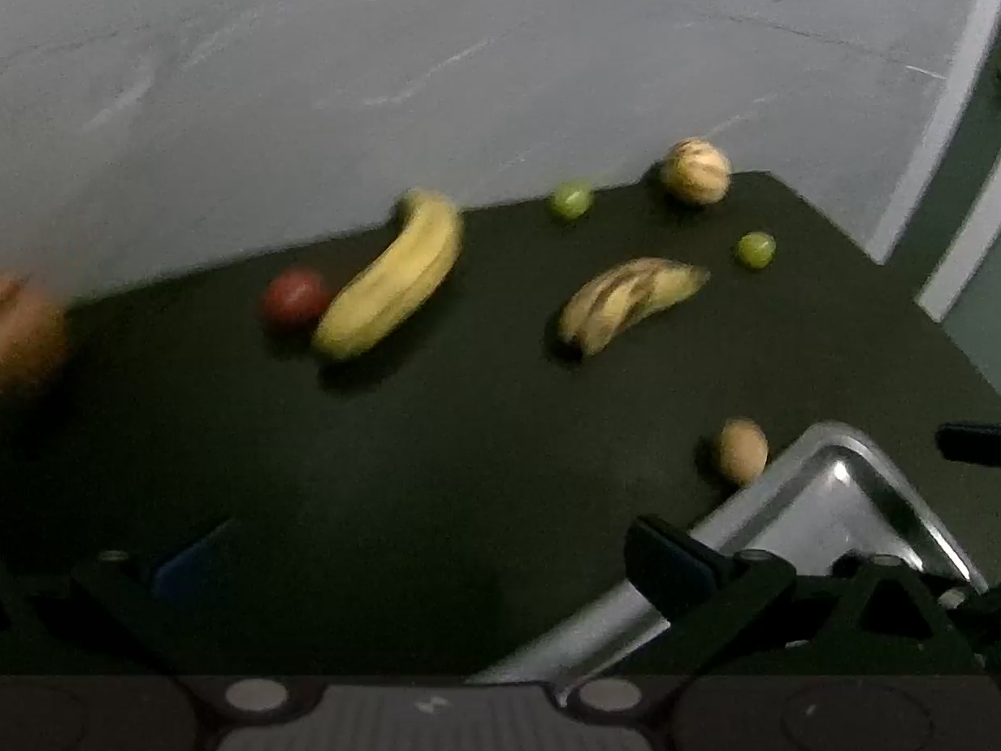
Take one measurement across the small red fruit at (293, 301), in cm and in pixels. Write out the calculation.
Actual span ≈ 3.5 cm
Edge pixels: (275, 330), (314, 271)
Span in the image = √((314 − 275)² + (330 − 271)²) = 71 px
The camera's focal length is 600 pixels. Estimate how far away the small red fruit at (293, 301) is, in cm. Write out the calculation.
Depth = focal length × actual span / span in the image = 600 × 3.5 / 71 = 29.6 cm
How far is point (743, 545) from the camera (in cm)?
23.2
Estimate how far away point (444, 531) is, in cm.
23.6
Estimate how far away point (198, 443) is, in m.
0.252
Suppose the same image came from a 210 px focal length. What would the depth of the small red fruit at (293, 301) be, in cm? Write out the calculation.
Depth = focal length × actual span / span in the image = 210 × 3.5 / 71 = 10.4 cm
